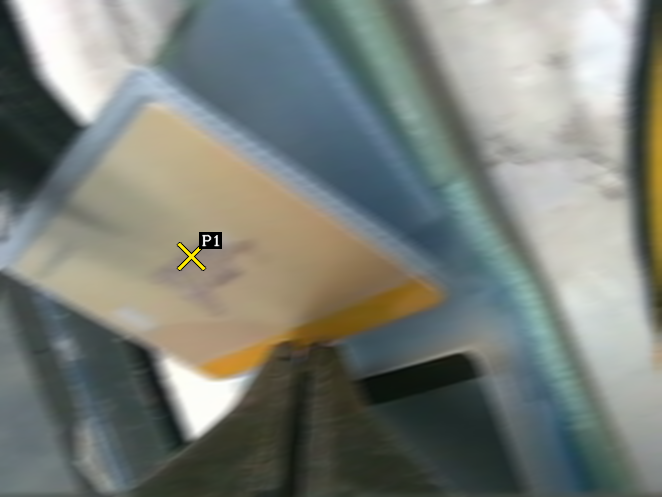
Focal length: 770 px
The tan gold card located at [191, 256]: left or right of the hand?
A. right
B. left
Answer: B.
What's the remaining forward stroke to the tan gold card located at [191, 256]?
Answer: 0.6 cm
